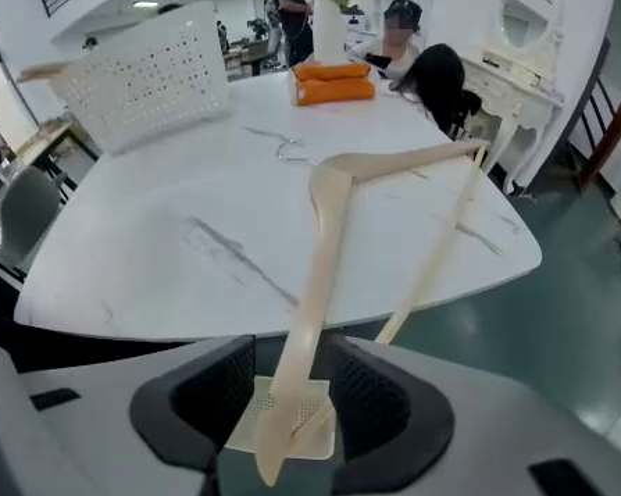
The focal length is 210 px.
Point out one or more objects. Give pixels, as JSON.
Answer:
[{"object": "hanger", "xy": [324, 245]}]

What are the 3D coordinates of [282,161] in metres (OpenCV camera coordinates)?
(-0.034, -0.108, 0.249)

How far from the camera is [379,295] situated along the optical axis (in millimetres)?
155

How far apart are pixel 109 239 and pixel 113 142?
11.60 inches

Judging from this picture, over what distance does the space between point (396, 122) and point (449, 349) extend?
0.32 metres

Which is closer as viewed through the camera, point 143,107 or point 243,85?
point 143,107

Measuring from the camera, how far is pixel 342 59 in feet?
1.28

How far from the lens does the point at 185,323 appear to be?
0.15 metres

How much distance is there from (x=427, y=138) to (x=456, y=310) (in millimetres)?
250

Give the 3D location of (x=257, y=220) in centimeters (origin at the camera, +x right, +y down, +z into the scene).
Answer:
(-5.1, -2.7, 19.9)

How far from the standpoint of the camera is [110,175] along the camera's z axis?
284 mm

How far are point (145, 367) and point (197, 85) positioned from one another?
1.452ft

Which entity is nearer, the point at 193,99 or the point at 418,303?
the point at 418,303

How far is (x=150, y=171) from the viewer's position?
270 mm

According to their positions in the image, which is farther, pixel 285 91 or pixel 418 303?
pixel 285 91

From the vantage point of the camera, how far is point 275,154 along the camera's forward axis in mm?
259

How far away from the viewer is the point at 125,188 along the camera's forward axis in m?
0.25

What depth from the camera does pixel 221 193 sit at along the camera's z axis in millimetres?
224
